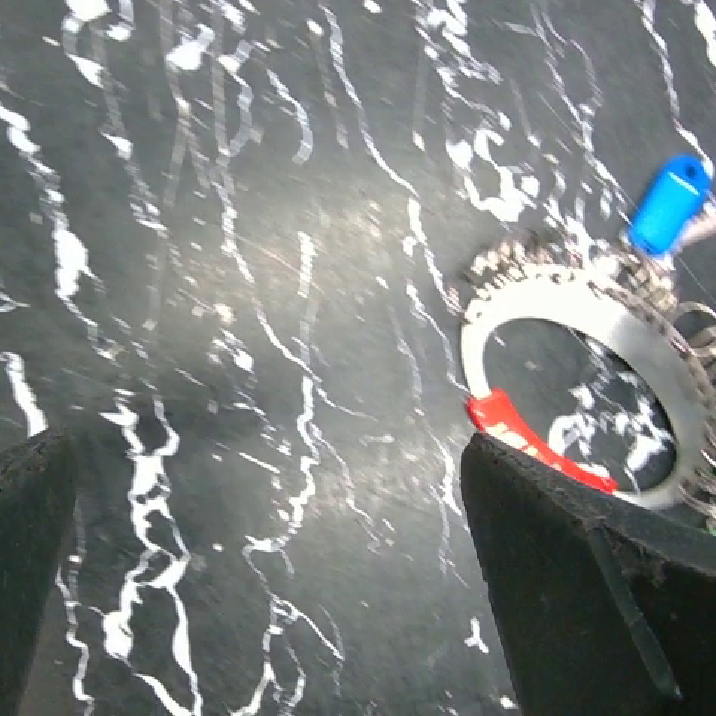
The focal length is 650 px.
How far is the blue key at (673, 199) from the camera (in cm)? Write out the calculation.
True size ≈ 4.8 cm
Endpoints: (640, 249), (699, 160)
Size in the image = √((699 - 640)² + (249 - 160)²) = 107 px
Depth = focal length × true size / size in the image = 650 × 4.8 / 107 = 29.2 cm
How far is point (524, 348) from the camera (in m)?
0.285
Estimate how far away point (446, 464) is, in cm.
28.5
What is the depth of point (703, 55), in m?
0.285
